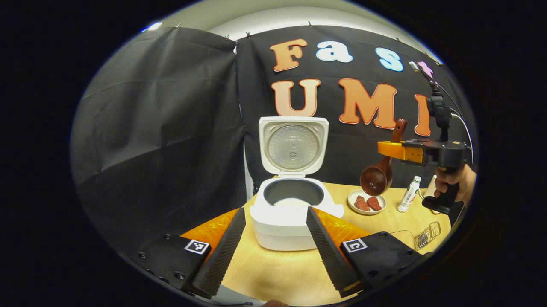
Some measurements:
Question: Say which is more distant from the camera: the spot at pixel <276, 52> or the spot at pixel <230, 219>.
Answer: The spot at pixel <276, 52> is farther.

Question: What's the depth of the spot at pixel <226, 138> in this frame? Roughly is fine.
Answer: Close to 93 cm.

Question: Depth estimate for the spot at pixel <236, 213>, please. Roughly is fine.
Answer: The spot at pixel <236, 213> sits about 13 cm away.

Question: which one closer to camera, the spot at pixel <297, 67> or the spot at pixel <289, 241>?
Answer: It's the spot at pixel <289, 241>.

